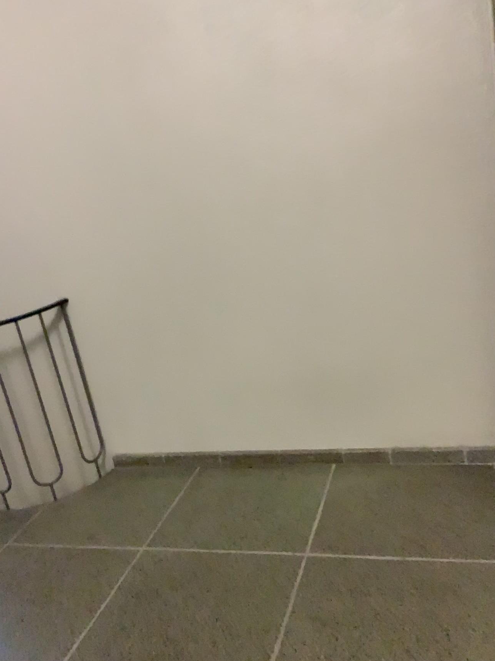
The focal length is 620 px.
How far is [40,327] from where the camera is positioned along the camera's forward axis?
3048 millimetres

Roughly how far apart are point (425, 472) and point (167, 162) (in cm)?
168

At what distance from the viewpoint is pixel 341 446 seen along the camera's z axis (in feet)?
9.19

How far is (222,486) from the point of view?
2.79m

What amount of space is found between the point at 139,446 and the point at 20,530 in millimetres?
676

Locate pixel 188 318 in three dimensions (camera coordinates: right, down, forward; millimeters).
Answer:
(-272, -54, 2835)

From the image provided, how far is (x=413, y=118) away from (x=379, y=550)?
155 centimetres

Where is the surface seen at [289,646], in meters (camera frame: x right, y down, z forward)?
(0.13, 0.94, 1.85)

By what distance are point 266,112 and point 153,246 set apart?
76 cm

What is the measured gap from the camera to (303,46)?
230 cm

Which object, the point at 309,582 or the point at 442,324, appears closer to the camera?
the point at 309,582

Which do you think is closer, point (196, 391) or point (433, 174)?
point (433, 174)

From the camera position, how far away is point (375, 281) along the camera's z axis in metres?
2.51

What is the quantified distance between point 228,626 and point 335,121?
5.94ft

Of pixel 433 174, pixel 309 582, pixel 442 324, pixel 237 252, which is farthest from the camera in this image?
pixel 237 252

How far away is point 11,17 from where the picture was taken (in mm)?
2627

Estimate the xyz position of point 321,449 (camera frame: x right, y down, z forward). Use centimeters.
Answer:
(34, 54, 283)

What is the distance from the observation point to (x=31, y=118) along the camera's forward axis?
8.99ft

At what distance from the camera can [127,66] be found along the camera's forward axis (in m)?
2.53

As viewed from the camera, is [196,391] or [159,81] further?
[196,391]

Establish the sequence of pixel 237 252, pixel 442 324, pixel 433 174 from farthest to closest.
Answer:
pixel 237 252, pixel 442 324, pixel 433 174

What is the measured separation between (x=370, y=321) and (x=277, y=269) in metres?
0.44

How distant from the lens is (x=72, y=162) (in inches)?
108
